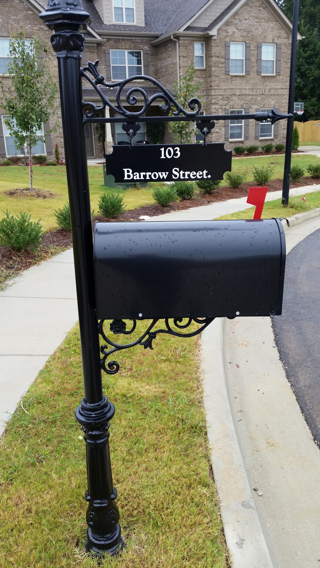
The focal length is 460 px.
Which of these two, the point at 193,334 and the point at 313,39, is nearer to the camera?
the point at 193,334

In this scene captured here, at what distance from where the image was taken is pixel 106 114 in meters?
27.6

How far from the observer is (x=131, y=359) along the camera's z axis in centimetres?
438

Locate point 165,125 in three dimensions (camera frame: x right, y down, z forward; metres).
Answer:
(0.30, -9.02, 26.34)

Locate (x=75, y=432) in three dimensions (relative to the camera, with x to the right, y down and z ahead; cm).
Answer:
(-61, 107, 334)

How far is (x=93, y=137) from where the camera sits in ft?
88.8

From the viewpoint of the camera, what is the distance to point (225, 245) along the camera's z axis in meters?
2.02

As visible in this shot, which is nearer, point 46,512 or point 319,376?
point 46,512

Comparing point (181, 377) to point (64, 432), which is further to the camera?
point (181, 377)

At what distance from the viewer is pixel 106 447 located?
7.64ft

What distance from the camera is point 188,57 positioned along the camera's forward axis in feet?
82.0

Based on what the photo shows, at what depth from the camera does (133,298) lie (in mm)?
2033

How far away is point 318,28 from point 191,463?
2118 inches

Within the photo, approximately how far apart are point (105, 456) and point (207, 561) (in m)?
0.74

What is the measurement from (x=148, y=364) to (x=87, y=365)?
2134 mm

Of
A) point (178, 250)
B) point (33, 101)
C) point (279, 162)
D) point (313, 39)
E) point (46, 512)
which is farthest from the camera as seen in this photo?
point (313, 39)

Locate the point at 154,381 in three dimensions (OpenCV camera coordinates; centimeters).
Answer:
(-5, 83, 396)

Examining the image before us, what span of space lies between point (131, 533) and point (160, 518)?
0.18m

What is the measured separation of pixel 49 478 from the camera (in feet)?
9.50

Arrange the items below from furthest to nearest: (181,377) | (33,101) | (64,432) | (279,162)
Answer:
1. (279,162)
2. (33,101)
3. (181,377)
4. (64,432)

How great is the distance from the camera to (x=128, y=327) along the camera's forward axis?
5062 millimetres

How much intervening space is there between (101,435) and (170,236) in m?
1.04

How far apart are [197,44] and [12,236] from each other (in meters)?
22.2
